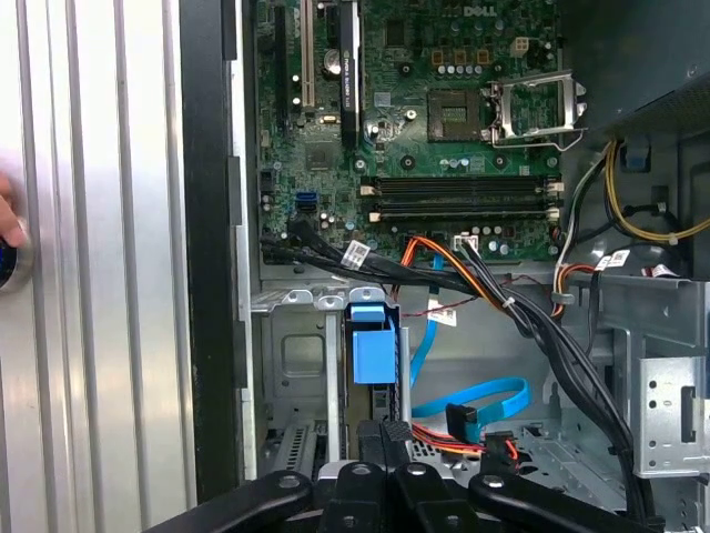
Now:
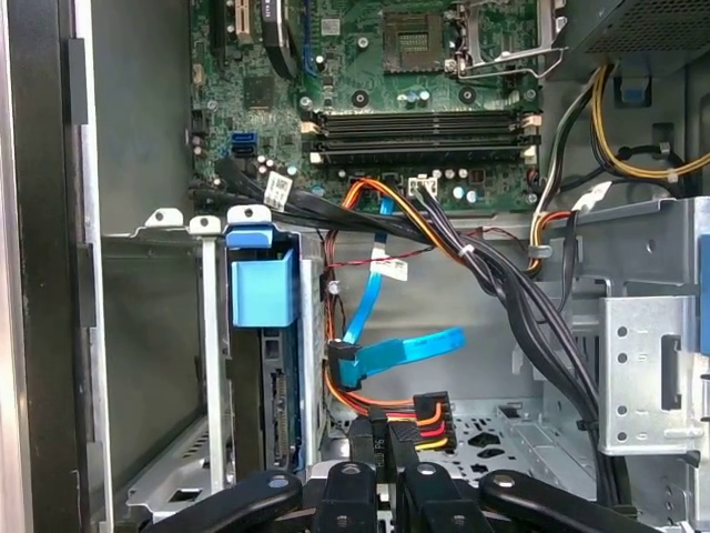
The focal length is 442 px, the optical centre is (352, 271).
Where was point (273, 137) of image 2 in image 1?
[331, 194]
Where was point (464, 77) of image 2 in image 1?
[497, 146]
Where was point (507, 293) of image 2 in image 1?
[546, 341]
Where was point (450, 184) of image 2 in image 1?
[485, 238]
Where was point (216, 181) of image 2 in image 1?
[283, 235]
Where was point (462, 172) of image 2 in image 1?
[496, 229]
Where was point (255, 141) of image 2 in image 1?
[316, 199]
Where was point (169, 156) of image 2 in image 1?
[251, 218]
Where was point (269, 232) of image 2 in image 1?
[381, 308]
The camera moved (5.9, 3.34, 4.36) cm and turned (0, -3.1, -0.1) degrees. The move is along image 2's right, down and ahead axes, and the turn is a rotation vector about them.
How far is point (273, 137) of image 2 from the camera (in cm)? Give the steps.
In image 1: (331, 194)
Lens distortion: small
Corrected for the turn = (331, 194) rotated by (0, 3.1, 0.1) degrees = (355, 194)
Shift in x = 355 - 273 = 82 px
Pixels from centre = 355 - 352 = 3 px
Depth = (focal length · move right - pixels from centre · move ahead) / shift = (442 · 5.9 - 3 · 4.36) / 82 = (2607.8 - 13.08) / 82 = 2594.72 / 82 = 31.6 cm
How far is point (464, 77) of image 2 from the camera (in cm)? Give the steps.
In image 1: (497, 146)
Lens distortion: small
Corrected for the turn = (497, 146) rotated by (0, 3.1, 0.1) degrees = (524, 144)
Shift in y = 144 - 77 = 67 px
Pixels from centre = 144 - 271 = -127 px
Depth = (focal length · move down - pixels from centre · move ahead) / shift = (442 · 3.34 - (-127) · 4.36) / 67 = (1476.28 - (-553.72)) / 67 = 2030 / 67 = 30.3 cm
